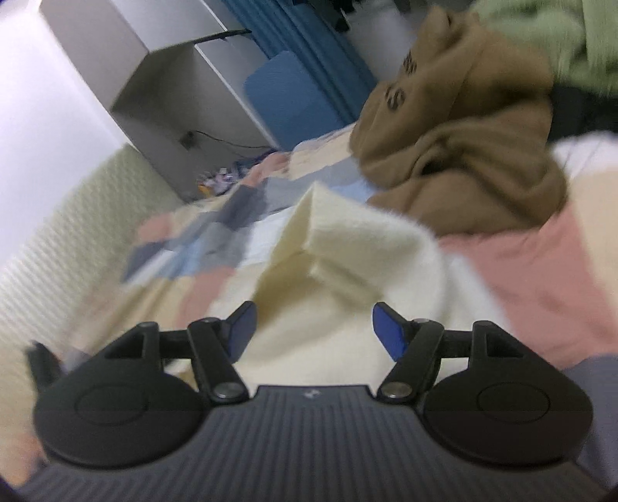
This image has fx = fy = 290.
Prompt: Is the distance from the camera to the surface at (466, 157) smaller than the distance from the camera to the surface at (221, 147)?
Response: yes

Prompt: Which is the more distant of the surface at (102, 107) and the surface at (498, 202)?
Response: the surface at (102, 107)

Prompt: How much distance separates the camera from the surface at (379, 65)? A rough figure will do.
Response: 2.01 meters

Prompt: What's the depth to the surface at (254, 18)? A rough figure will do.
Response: 1.77 meters

